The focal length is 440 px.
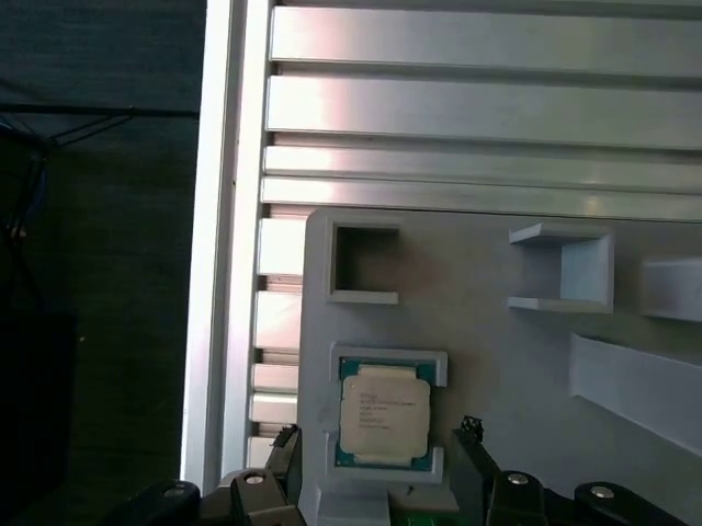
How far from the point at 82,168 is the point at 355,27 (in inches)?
44.24

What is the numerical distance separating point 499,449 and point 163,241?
104.1 centimetres

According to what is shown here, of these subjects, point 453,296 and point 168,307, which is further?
point 168,307

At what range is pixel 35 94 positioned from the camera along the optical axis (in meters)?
1.132

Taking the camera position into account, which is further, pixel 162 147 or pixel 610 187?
pixel 162 147

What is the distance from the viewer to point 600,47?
23.4 centimetres

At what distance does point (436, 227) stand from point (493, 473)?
13.7 centimetres

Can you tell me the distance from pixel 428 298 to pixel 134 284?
1045 millimetres

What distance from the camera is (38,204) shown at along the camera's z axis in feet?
3.567

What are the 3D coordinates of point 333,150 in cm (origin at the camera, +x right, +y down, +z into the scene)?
(-0.9, -6.5, 23.9)

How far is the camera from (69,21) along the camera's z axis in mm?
1136

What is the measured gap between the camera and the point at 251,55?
0.789 ft

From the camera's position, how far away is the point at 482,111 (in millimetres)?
235

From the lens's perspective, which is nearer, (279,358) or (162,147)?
(279,358)

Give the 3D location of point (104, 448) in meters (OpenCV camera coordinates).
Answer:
(-0.615, 0.453, 1.081)

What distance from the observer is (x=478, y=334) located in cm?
22.7

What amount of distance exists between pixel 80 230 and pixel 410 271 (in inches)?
44.94

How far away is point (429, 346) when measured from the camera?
0.746 ft

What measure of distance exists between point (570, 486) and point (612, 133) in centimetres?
18.9

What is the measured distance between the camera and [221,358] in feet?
0.789

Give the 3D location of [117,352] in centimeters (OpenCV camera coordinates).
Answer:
(-58.4, 21.1, 108.8)
